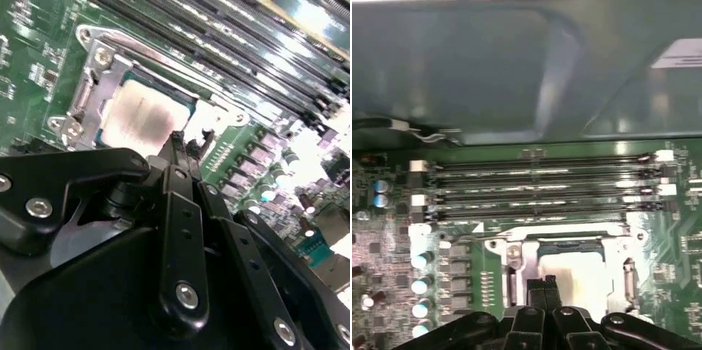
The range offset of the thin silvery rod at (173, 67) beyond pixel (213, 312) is 7.9 cm.
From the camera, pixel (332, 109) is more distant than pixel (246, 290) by 7.7 cm.
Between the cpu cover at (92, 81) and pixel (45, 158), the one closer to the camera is pixel (45, 158).
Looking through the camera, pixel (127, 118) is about 16.1 cm away.
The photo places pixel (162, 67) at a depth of 15.0 cm.
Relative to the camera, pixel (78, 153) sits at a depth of 9.6 cm.
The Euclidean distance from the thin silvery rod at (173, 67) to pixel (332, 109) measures 8.3 cm.
